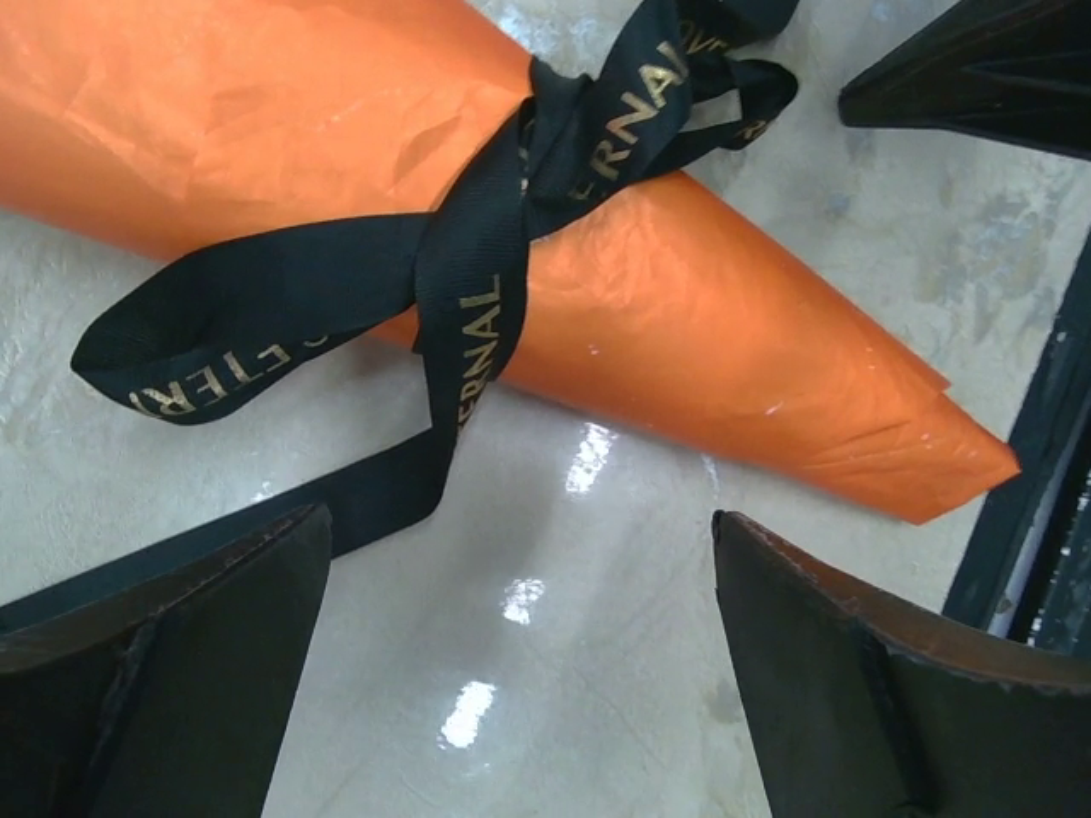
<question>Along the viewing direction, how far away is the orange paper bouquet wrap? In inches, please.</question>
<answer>5.4 inches.</answer>
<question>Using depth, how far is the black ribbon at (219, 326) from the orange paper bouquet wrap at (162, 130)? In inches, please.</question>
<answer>They're about 1.6 inches apart.</answer>
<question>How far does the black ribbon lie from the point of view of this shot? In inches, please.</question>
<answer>Estimated at 6.0 inches.</answer>
